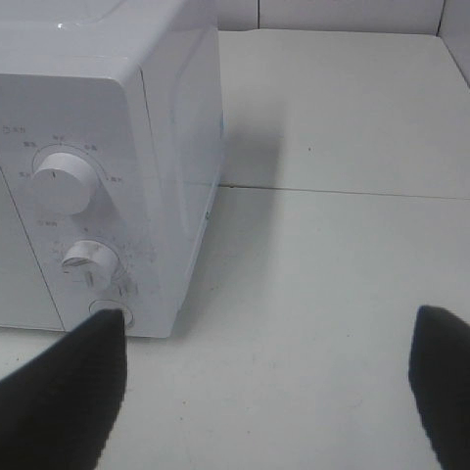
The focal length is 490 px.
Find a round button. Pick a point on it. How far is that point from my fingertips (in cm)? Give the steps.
Where the fingertips would meet: at (269, 343), depth ~ 12.0 cm
Round button: at (65, 183), depth ~ 29.9 cm
Ahead = object depth - fingertip depth = 29.9 - 12.0 = 17.9 cm
Right of the fingertips ~ -12.4 cm
Down from the fingertips ~ -5.1 cm
Distance = sqrt(ahead**2 + right**2 + down**2) = sqrt(17.9**2 + (-12.4)**2 + (-5.1)**2) = 22.4 cm
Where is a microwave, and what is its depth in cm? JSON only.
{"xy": [88, 103], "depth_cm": 28.2}
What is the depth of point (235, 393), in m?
0.399
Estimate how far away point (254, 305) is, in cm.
47.1
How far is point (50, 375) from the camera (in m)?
0.085
